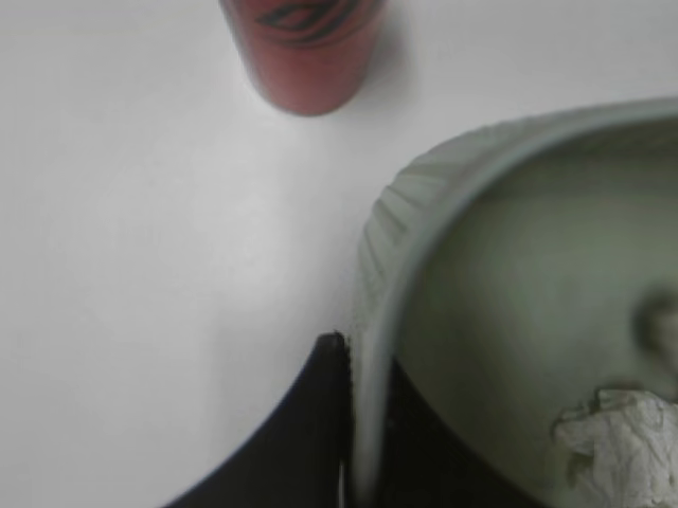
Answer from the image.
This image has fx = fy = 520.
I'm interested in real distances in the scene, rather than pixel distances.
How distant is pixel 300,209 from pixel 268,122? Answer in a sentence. They're about 1.6 inches apart.
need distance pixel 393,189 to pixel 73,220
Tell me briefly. Just about 5.5 inches.
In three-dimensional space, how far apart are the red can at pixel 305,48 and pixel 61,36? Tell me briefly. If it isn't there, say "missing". Looks like 5.3 inches.
